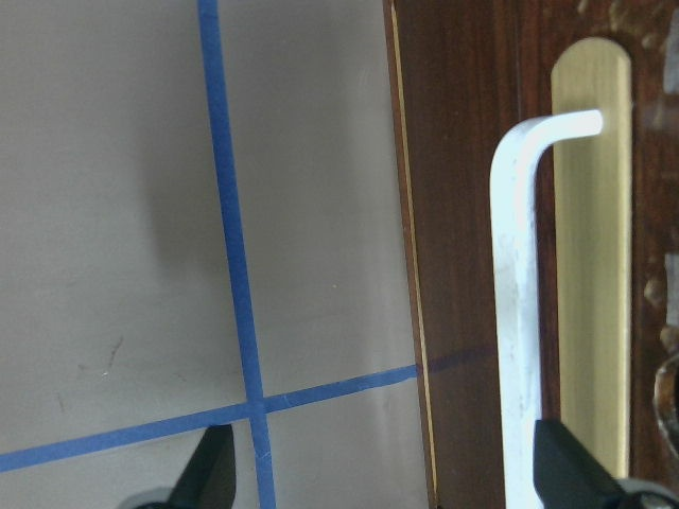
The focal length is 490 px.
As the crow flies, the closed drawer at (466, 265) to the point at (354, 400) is 5.0 inches.
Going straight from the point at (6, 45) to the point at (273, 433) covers 9.8 inches.
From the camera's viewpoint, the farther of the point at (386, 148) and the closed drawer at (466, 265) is the point at (386, 148).
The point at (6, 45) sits 9.1 inches from the camera.
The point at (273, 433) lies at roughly 11.9 inches from the camera.
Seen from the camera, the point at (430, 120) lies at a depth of 9.9 inches.
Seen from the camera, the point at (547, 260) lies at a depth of 6.9 inches.
